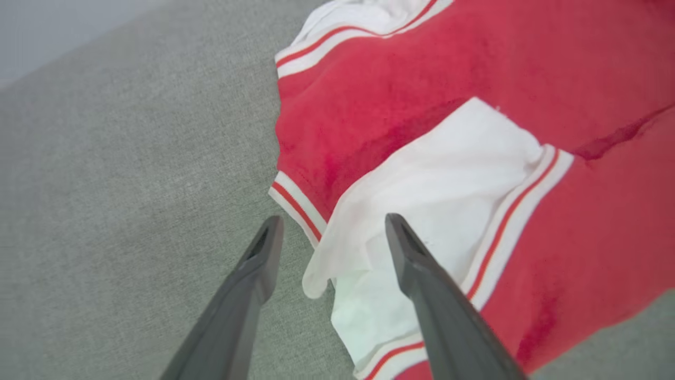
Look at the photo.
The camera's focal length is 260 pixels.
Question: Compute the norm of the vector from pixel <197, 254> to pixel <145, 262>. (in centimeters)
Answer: 3.9cm.

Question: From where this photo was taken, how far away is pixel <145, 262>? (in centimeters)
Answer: 17.8cm.

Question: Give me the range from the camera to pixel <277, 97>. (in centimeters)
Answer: 19.1cm.

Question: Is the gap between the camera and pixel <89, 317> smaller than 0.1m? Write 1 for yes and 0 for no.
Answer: 0

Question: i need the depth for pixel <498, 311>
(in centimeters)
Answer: 15.7cm.

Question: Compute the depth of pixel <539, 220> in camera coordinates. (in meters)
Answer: 0.166m.

